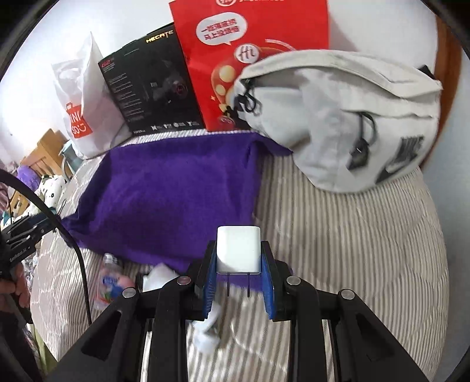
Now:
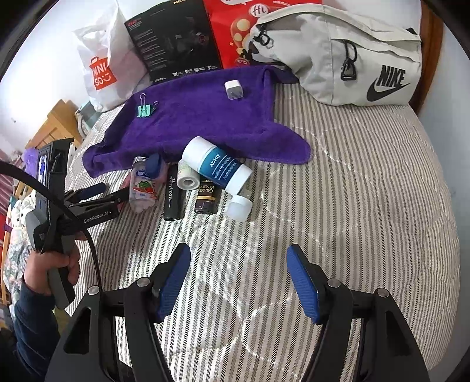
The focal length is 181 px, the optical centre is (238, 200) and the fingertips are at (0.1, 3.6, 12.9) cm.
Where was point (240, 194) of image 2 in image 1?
[207, 333]
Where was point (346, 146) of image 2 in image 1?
[339, 259]
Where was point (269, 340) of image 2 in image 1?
out of view
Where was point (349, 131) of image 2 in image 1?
[347, 234]
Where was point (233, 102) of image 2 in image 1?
[211, 187]
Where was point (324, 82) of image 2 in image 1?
[325, 170]
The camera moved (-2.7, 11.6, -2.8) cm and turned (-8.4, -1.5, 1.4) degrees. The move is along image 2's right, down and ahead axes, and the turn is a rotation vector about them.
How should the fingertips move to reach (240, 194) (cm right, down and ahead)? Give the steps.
In image 1: (207, 333)
Lens distortion: too large to triangulate
Estimated depth: about 19.3 cm
Right of the camera = (x - centre x) * depth / focal length = (240 - 238) * 19.3 / 181 = 0.2 cm
Down from the camera = (y - centre y) * depth / focal length = (194 - 200) * 19.3 / 181 = -0.6 cm
From the fingertips = (right, down, depth) - fingertips = (0.2, -0.6, 19.3) - (0.1, 3.6, 12.9) = (0.1, -4.2, 6.4) cm
Between the fingers? no
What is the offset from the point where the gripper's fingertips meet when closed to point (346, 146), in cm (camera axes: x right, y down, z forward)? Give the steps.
In image 1: (339, 259)
Lens distortion: too large to triangulate
Estimated depth: about 21.6 cm
Right of the camera: about 15.3 cm
Down from the camera: about -7.6 cm
From the fingertips = (right, down, depth) - fingertips = (15.3, -7.6, 21.6) - (0.1, 3.6, 12.9) = (15.2, -11.2, 8.7) cm
Between the fingers? no
